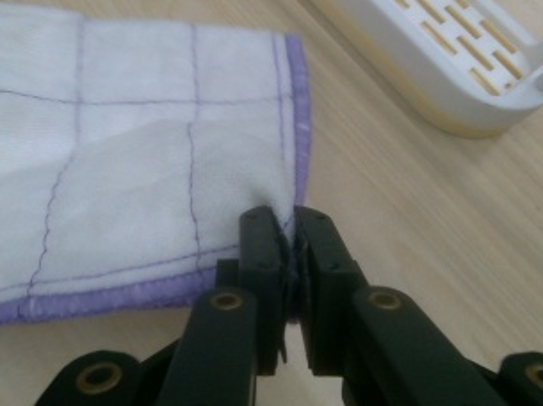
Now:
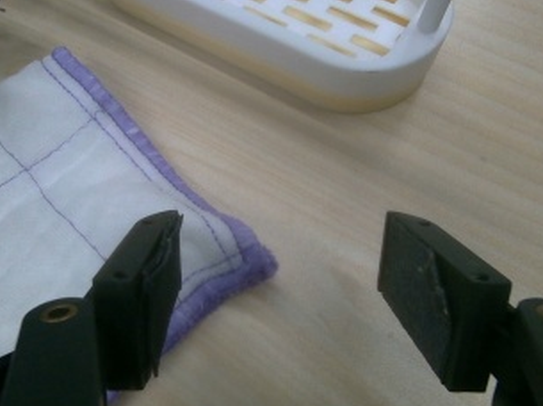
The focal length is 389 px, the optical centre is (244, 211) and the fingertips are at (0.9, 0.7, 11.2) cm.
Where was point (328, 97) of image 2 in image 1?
[436, 111]
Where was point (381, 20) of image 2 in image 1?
[498, 65]
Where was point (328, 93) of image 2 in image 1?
[438, 108]
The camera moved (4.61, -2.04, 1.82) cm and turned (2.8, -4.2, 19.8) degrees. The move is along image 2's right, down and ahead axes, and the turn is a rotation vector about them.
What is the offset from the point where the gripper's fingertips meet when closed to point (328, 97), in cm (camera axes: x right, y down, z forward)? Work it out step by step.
Match in image 1: (436, 111)
Lens distortion: small
Corrected for the turn = (436, 111) rotated by (-2.8, 4.2, -19.8) degrees = (425, 63)
Shift in x = 425 - 328 = 97 px
Pixels from centre = 425 - 244 = 181 px
Depth = (focal length × move right - pixels from centre × move ahead) / shift = (389 × 4.61 - 181 × 1.82) / 97 = (1793.29 - 329.42) / 97 = 1463.87 / 97 = 15.1 cm
Right of the camera = (x - centre x) × depth / focal length = (328 - 244) × 15.1 / 389 = 3.3 cm
Down from the camera = (y - centre y) × depth / focal length = (97 - 211) × 15.1 / 389 = -4.4 cm
Offset = (right, down, depth) - fingertips = (3.3, -4.4, 15.1) - (0.9, 0.7, 11.2) = (2.4, -5.1, 3.9) cm
Between the fingers? no
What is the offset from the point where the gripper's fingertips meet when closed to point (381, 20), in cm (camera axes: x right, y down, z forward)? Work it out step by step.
Match in image 1: (498, 65)
Lens distortion: small
Corrected for the turn = (498, 65) rotated by (-2.8, 4.2, -19.8) degrees = (469, -4)
Shift in x = 469 - 381 = 88 px
Pixels from centre = 469 - 244 = 225 px
Depth = (focal length × move right - pixels from centre × move ahead) / shift = (389 × 4.61 - 225 × 1.82) / 88 = (1793.29 - 409.5) / 88 = 1383.79 / 88 = 15.7 cm
Right of the camera = (x - centre x) × depth / focal length = (381 - 244) × 15.7 / 389 = 5.5 cm
Down from the camera = (y - centre y) × depth / focal length = (20 - 211) × 15.7 / 389 = -7.7 cm
Offset = (right, down, depth) - fingertips = (5.5, -7.7, 15.7) - (0.9, 0.7, 11.2) = (4.6, -8.4, 4.5) cm
Between the fingers? no
